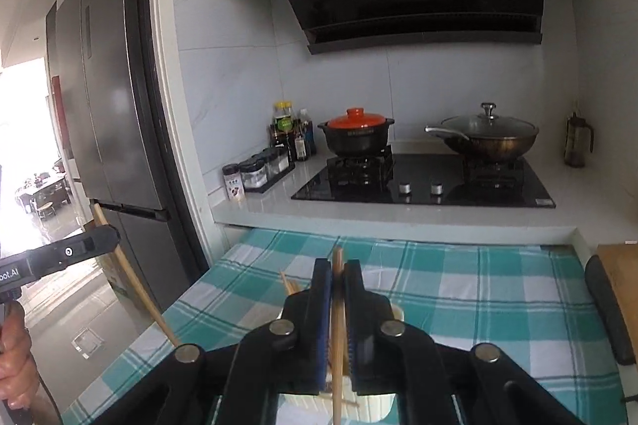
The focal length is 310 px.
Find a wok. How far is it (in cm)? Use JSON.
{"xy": [485, 137], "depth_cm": 70.9}
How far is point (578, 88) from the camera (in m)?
0.838
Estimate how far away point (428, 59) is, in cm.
104.3
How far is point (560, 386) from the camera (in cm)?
27.5
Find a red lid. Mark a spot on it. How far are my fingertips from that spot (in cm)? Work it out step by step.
Where the fingertips would meet: at (337, 269), depth ~ 12.9 cm
Red lid: at (356, 119), depth ~ 92.9 cm
Forward = object depth - fingertip depth = 92.9 - 12.9 = 80.0 cm
Right of the fingertips ~ 6.3 cm
Down from the fingertips ~ -24.2 cm
Straight-line distance = sqrt(forward**2 + right**2 + down**2) = sqrt(80.0**2 + 6.3**2 + (-24.2)**2) = 83.8 cm
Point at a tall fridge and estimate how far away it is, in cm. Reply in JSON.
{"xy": [110, 114], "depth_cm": 87.2}
